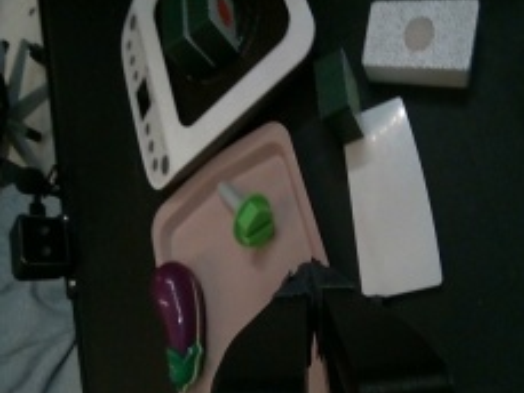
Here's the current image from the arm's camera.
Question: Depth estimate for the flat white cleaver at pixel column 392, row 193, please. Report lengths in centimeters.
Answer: about 25.5 centimeters

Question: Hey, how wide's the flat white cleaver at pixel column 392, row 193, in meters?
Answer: about 0.052 meters

